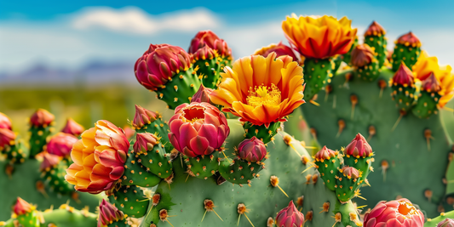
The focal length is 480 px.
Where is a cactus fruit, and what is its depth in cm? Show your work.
Pixel: (168, 74)
Edges: (144, 53), (192, 95)
Apparent span = sqrt((192 - 144)**2 + (95 - 53)**2) = 64 px
Physical span ~ 5.5 cm
Distance = focal length * physical span / apparent span = 480 * 5.5 / 64 = 41.2 cm
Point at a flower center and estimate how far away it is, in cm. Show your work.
Pixel: (263, 95)
Edges: (246, 98), (279, 93)
Apparent span = sqrt((279 - 246)**2 + (98 - 93)**2) = 33 px
Physical span ~ 2.7 cm
Distance = focal length * physical span / apparent span = 480 * 2.7 / 33 = 39.3 cm
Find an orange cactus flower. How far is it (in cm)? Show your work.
Pixel: (261, 88)
Edges: (209, 96), (303, 82)
Apparent span = sqrt((303 - 209)**2 + (96 - 82)**2) = 95 px
Physical span ~ 7.5 cm
Distance = focal length * physical span / apparent span = 480 * 7.5 / 95 = 37.9 cm
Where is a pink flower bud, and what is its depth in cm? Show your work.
Pixel: (198, 129)
Edges: (170, 131), (227, 127)
Apparent span = sqrt((227 - 170)**2 + (131 - 127)**2) = 57 px
Physical span ~ 4.2 cm
Distance = focal length * physical span / apparent span = 480 * 4.2 / 57 = 35.4 cm
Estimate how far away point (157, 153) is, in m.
0.377
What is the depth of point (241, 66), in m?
0.389
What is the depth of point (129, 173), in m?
0.380
